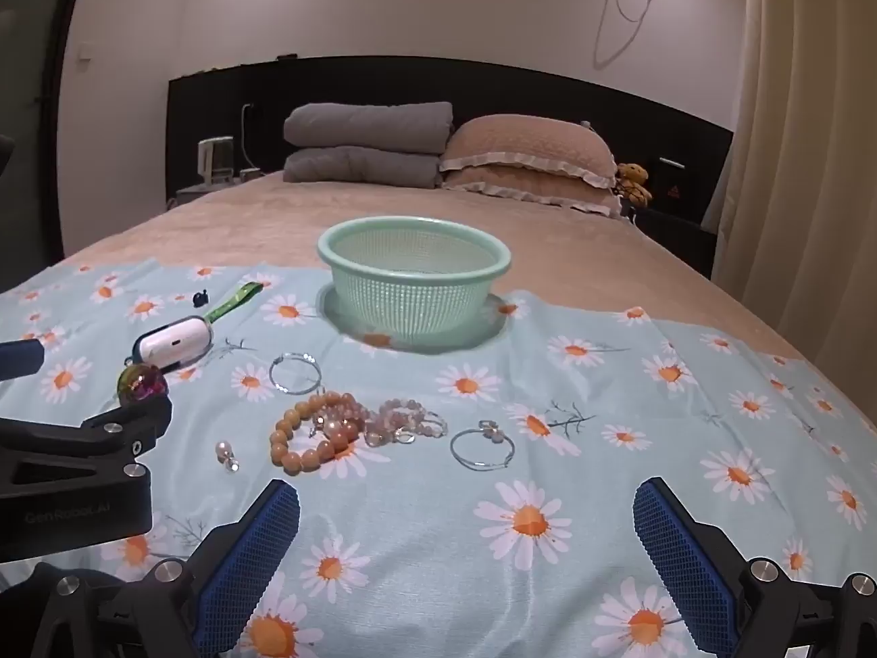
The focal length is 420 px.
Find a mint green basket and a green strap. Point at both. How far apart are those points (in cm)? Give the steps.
Mint green basket: at (413, 286), depth ≈ 35.9 cm
Green strap: at (235, 302), depth ≈ 41.3 cm
Difference in the image plane ≈ 21.0 cm
Depth difference = 41.3 − 35.9 = 5.4 cm
Straight-line distance = √(difference in the image plane² + depth difference²) = √(21.0² + 5.4²) = 21.7 cm
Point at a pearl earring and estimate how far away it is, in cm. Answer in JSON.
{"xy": [226, 455], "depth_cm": 23.8}
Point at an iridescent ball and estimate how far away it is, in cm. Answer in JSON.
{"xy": [142, 384], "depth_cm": 25.4}
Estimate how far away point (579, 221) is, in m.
1.18
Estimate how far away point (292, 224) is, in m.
0.75
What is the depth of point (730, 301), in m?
0.77
